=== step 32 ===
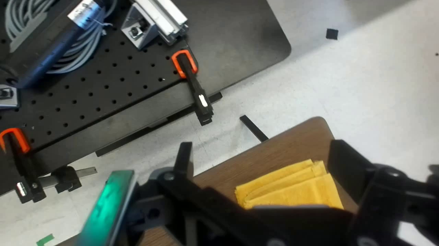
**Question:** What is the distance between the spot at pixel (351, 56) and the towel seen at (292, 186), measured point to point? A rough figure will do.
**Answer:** 43 in.

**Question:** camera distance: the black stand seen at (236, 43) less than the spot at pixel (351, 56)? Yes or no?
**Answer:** Yes.

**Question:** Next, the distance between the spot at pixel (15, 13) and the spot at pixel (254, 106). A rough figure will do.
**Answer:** 39 in.

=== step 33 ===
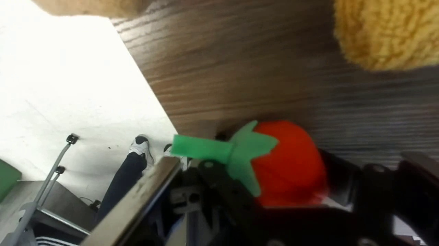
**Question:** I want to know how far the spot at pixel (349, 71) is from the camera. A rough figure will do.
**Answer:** 5 in.

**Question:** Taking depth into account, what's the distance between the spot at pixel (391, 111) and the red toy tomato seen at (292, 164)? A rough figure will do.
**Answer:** 2 in.

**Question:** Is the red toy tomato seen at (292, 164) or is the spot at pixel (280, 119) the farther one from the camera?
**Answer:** The spot at pixel (280, 119).

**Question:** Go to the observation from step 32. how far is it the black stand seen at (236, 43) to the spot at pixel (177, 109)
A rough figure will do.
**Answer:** 6 in.

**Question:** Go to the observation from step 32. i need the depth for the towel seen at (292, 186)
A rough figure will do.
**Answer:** 18 in.

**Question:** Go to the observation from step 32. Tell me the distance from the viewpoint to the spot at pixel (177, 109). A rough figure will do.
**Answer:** 16 in.

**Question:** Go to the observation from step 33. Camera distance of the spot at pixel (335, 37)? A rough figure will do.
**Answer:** 4 in.

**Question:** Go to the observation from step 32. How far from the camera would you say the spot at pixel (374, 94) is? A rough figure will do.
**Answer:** 51 in.

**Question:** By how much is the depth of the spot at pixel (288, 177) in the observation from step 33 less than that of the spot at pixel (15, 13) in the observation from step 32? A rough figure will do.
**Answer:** 9 in.

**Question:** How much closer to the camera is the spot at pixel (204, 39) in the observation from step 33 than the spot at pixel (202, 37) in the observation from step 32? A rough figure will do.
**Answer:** 11 in.

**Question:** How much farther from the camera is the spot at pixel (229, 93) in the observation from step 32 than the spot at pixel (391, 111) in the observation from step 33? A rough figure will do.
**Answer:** 44 in.

